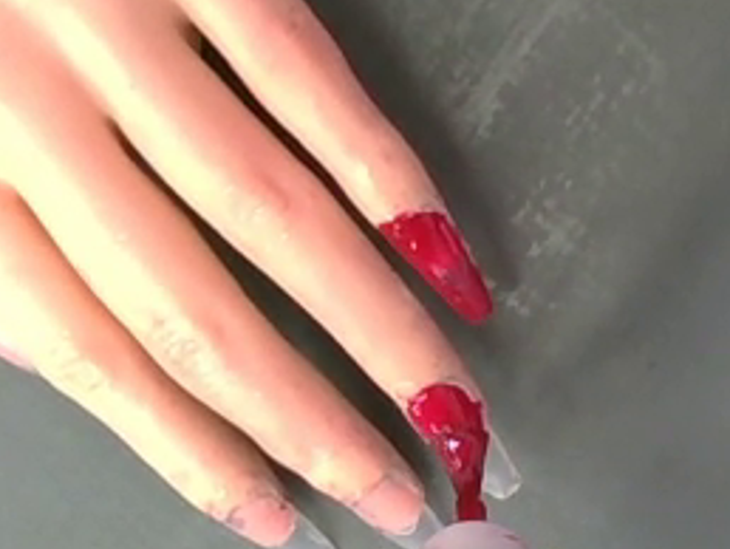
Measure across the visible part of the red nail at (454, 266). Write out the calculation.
Real size ≈ 1.9 cm
Endpoints: (405, 215), (491, 305)
Size in the image = √((491 − 405)² + (305 − 215)²) = 124 px
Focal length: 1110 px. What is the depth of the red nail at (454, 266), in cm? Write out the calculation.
Distance = focal length × real size ÷ size in the image = 1110 × 1.9 ÷ 124 = 17.0 cm
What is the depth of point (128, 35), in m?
0.15
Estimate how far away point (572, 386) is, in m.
0.18
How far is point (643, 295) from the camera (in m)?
0.18
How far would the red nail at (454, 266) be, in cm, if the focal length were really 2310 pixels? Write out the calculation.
Distance = focal length × real size ÷ size in the image = 2310 × 1.9 ÷ 124 = 35.4 cm
